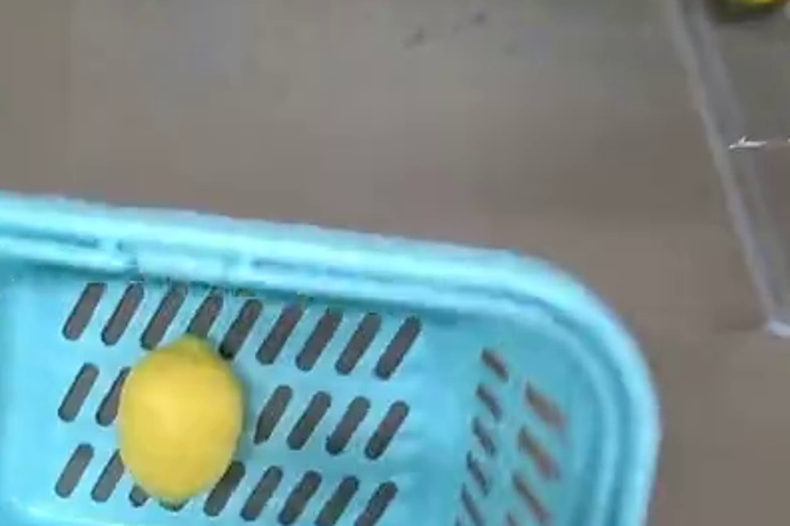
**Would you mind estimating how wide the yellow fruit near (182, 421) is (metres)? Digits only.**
0.070

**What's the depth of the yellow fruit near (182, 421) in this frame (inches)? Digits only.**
14.9

